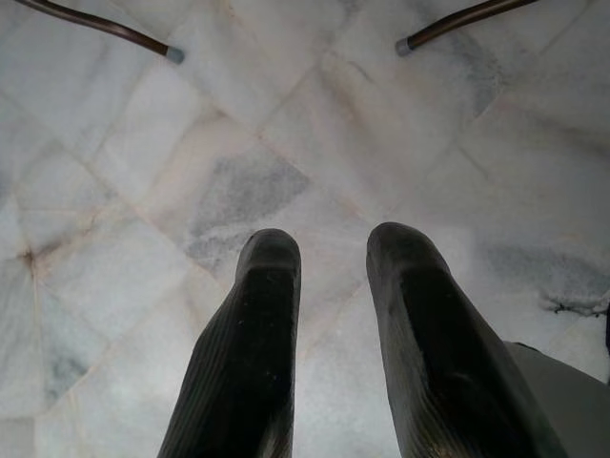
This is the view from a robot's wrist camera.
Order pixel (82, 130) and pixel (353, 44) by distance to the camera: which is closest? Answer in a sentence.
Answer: When pixel (82, 130) and pixel (353, 44) are compared by distance to the camera, the closer is pixel (353, 44).
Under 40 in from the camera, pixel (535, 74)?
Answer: yes
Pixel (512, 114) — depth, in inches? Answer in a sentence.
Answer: The depth at pixel (512, 114) is 24.9 in.
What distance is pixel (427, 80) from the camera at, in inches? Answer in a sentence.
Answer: Pixel (427, 80) lies at roughly 26.0 in from the camera.
